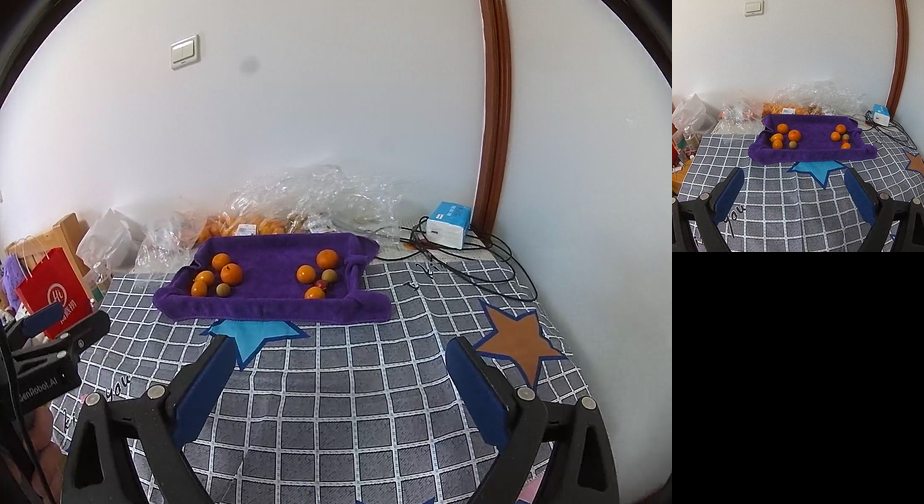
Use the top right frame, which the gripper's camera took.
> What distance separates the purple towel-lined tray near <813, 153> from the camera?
35.9 centimeters
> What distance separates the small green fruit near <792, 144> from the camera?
40.0 centimeters
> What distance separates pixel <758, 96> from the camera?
63.3 centimeters
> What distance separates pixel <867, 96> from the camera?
68.0 centimeters
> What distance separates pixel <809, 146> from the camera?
41.8 centimeters
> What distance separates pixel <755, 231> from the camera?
19.3 centimeters
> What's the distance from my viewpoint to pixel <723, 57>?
50.8 centimeters
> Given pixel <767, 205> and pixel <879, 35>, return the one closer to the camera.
pixel <767, 205>
